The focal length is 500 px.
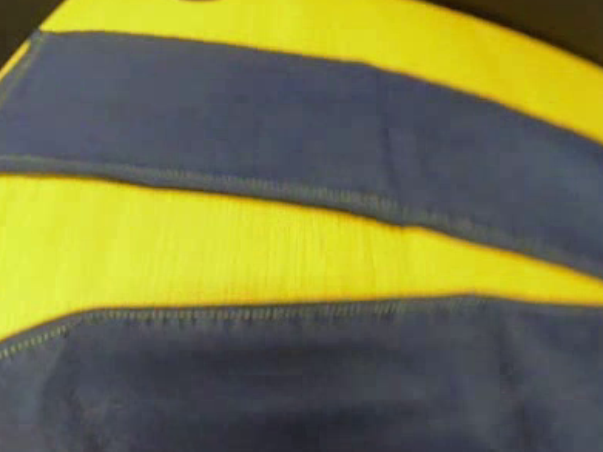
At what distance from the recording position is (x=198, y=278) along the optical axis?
20.6 centimetres

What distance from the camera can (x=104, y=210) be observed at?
22.1 centimetres

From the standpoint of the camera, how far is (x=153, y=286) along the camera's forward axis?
20.0 cm

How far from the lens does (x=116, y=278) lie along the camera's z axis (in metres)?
0.199

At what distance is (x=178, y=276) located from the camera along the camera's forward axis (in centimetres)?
20.5

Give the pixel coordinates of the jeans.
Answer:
(375,446)

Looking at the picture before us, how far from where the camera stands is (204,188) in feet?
0.777

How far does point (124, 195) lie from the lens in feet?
0.752

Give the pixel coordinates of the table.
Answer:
(222, 247)
